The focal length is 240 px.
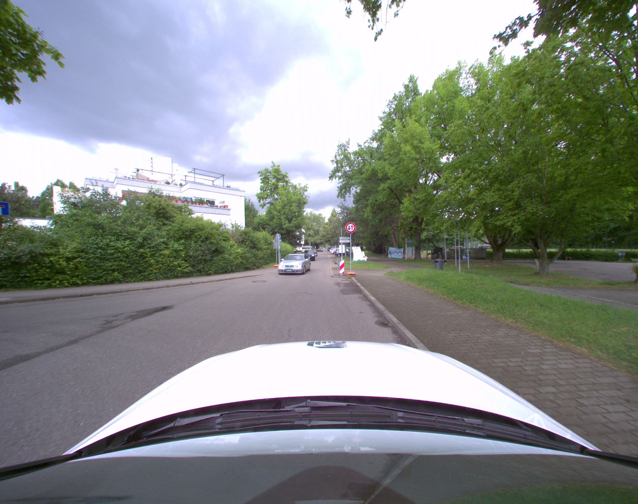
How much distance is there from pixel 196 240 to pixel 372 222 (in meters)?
20.3

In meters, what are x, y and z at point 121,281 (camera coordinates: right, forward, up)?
(-8.88, 10.48, -1.34)

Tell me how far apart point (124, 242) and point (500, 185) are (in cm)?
2132

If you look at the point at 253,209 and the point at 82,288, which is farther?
the point at 253,209

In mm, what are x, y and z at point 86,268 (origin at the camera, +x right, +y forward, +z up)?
(-9587, 9654, -707)

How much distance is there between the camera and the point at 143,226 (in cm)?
1177

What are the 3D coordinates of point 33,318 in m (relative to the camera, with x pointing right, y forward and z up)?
(-6.74, 5.54, -1.56)

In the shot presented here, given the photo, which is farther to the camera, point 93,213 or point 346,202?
point 346,202

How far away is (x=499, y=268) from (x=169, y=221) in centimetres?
2387

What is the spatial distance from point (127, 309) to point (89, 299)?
2772mm

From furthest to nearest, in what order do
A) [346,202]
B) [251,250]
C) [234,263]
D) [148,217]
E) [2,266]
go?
[346,202] → [251,250] → [234,263] → [148,217] → [2,266]

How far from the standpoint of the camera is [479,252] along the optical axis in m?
35.5

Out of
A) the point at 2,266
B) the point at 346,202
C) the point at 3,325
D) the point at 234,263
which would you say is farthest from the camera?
the point at 346,202

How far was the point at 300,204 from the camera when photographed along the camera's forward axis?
125ft

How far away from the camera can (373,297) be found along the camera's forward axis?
7.11 metres

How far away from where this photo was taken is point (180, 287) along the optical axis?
10.1 m

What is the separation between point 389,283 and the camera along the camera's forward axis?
9.83 meters

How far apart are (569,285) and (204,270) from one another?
18.6 metres

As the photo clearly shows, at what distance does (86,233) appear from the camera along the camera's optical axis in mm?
10252

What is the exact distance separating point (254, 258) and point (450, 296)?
14524mm

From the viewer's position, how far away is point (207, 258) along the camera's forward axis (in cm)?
1383

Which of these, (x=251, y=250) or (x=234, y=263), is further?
(x=251, y=250)

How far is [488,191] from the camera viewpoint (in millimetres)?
14119
